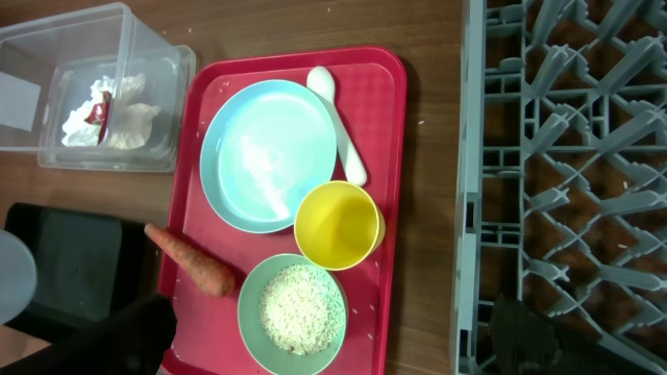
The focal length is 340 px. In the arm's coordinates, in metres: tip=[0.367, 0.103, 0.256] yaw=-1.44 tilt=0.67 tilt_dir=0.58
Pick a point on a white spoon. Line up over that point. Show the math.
White spoon: at (320, 83)
Going straight down, the gripper lands at: (415, 262)
Error right in the picture ≈ -0.101 m
Error up in the picture ≈ 0.203 m
Picture right, in the arm's axes = (cos(yaw), sin(yaw)) = (cos(-1.44), sin(-1.44)) = (0.130, -0.991)
Picture up, in the arm's axes = (-sin(yaw), cos(yaw)) = (0.991, 0.130)
Move = error right × picture right + error up × picture up = -0.101 × (0.130, -0.991) + 0.203 × (0.991, 0.130) = (0.188, 0.126) m
Goal = tip + move = (0.367, 0.103) + (0.188, 0.126) = (0.555, 0.229) m
Length of the move = √(0.188² + 0.126²) = 0.226 m
Lined up before moving (within 0.02 m)? 0.226 ≥ 0.02, so no
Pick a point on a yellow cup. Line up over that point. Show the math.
Yellow cup: at (339, 223)
Going straight down, the gripper lands at: (415, 262)
Error right in the picture ≈ -0.078 m
Error up in the picture ≈ 0.039 m
Picture right, in the arm's axes = (cos(yaw), sin(yaw)) = (cos(-1.44), sin(-1.44)) = (0.130, -0.991)
Picture up, in the arm's axes = (-sin(yaw), cos(yaw)) = (0.991, 0.130)
Move = error right × picture right + error up × picture up = -0.078 × (0.130, -0.991) + 0.039 × (0.991, 0.130) = (0.029, 0.082) m
Goal = tip + move = (0.367, 0.103) + (0.029, 0.082) = (0.396, 0.185) m
Length of the move = √(0.029² + 0.082²) = 0.087 m
Lined up before moving (within 0.02 m)? 0.087 ≥ 0.02, so no
